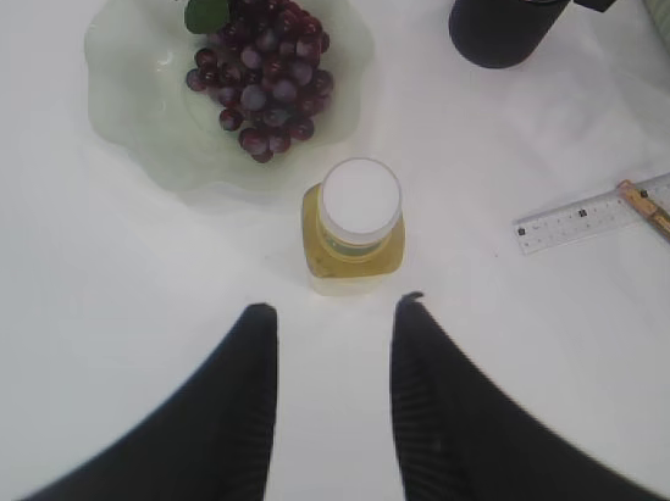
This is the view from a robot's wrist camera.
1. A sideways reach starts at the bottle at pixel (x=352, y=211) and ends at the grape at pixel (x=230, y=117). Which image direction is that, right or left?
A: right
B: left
B
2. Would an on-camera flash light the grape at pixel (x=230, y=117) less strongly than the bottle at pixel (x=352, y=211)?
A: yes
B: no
A
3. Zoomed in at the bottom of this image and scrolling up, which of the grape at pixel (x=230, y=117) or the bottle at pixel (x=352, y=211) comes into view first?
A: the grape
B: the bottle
B
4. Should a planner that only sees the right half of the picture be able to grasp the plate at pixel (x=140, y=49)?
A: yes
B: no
B
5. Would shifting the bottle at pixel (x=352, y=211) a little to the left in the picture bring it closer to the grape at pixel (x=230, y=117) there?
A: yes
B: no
A
